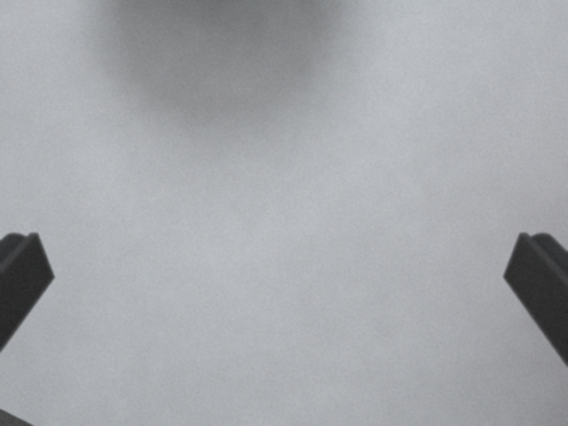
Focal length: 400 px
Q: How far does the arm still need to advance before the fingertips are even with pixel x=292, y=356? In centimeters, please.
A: about 7.4 centimeters
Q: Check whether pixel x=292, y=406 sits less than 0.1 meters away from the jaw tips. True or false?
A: false
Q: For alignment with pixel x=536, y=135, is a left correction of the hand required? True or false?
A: false
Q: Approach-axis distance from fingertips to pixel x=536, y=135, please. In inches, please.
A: about 4.2 inches
